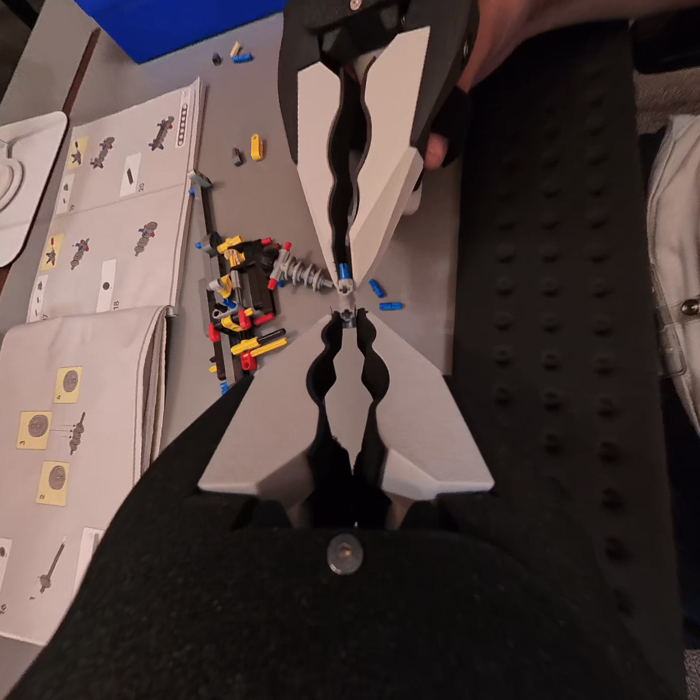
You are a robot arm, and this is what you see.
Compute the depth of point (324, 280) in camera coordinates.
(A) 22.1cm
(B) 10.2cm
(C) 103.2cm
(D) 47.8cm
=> (A)
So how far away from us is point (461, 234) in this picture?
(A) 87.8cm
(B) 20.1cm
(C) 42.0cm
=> (B)
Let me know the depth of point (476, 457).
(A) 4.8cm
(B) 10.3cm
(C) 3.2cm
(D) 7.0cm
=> (D)
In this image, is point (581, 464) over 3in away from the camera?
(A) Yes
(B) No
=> (A)
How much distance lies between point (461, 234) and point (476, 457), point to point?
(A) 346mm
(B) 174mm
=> (B)
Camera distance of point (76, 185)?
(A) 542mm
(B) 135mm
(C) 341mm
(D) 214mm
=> (C)
